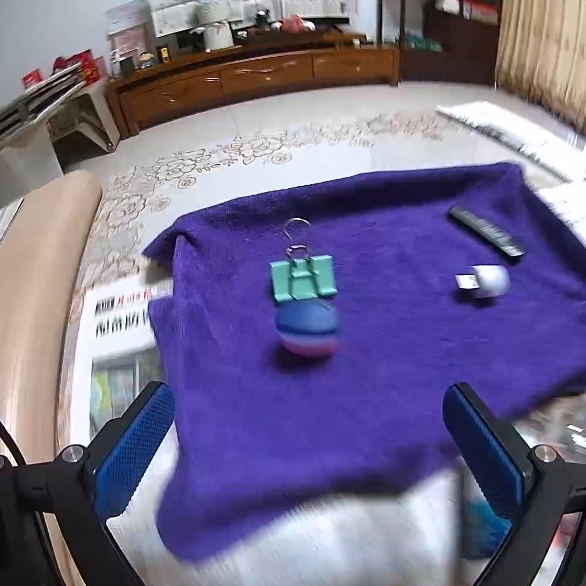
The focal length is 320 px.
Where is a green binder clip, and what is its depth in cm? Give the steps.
Pixel: (306, 275)
Edges: (273, 262), (326, 255)
Size in the image = √((326 − 273)² + (262 − 255)²) = 53 px
Physical size ≈ 3.7 cm
Depth = focal length × physical size ÷ size in the image = 320 × 3.7 ÷ 53 = 22.3 cm
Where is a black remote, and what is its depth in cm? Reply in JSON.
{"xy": [471, 221], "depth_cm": 25.6}
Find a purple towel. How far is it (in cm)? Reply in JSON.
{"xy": [274, 429], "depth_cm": 16.7}
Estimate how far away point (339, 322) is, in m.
0.211
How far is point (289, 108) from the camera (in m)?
1.564
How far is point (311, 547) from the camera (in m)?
0.130
